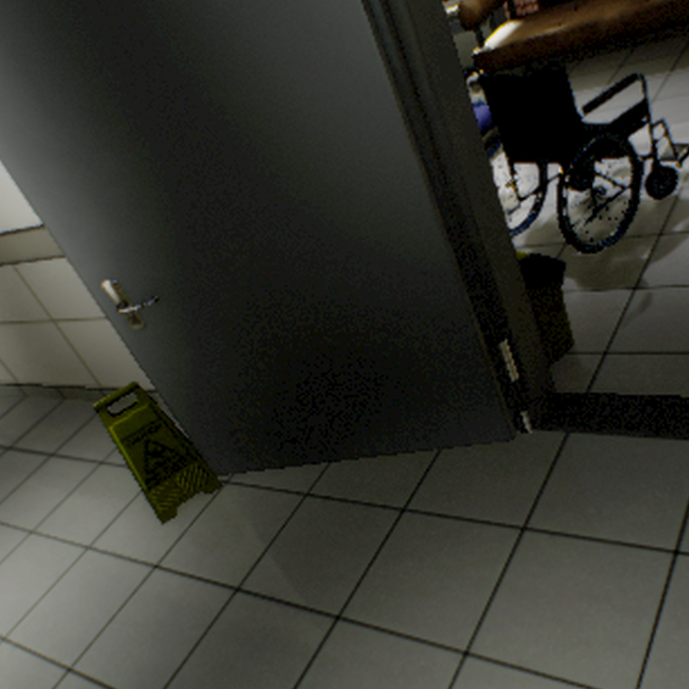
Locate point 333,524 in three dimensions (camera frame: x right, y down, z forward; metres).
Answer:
(-0.04, 0.72, 2.81)

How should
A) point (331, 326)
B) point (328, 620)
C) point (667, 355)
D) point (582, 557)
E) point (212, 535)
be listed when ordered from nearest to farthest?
point (582, 557)
point (328, 620)
point (331, 326)
point (667, 355)
point (212, 535)

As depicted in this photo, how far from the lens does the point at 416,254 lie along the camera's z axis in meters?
2.40

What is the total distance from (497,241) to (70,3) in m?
1.50

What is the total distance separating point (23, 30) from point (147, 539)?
2040 mm

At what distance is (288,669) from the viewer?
231 cm

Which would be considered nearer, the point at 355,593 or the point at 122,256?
the point at 355,593

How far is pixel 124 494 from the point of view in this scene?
3614 mm

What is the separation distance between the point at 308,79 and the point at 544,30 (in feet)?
14.4

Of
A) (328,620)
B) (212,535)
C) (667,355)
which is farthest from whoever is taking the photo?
(212,535)

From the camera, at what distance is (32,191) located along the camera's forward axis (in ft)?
8.83

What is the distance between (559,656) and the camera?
6.43ft

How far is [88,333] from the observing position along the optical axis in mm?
4207

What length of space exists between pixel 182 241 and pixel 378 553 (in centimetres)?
133

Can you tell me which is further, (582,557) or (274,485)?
(274,485)

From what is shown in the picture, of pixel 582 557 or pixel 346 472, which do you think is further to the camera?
pixel 346 472

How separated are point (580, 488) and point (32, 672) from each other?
222 cm

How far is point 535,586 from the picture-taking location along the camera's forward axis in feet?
7.18

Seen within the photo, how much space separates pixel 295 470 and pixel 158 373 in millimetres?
728

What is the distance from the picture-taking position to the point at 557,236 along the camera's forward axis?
407 centimetres

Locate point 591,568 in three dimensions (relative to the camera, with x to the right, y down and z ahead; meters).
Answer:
(0.78, 0.71, 2.16)

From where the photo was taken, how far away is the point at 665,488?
7.56ft

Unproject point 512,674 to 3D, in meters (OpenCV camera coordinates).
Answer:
(0.49, 0.95, 1.97)
